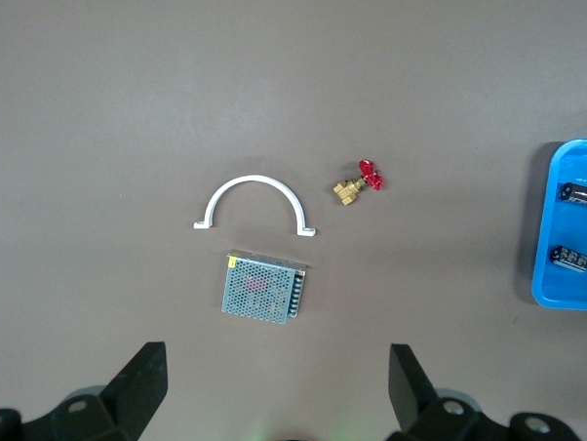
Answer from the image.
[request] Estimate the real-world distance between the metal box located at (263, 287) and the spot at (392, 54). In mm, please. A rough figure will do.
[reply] 416 mm
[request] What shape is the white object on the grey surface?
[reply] A curved arch with flat feet
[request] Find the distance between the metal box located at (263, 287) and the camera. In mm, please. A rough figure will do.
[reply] 622 mm
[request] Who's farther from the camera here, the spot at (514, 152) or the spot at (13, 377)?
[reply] The spot at (13, 377)
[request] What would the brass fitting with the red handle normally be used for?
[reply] It is a valve, used to open or shut off the flow of a fluid or gas.
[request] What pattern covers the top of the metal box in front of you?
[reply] It is covered in a grid of small holes.
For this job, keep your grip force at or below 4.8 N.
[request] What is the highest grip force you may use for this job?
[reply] 4.8 N
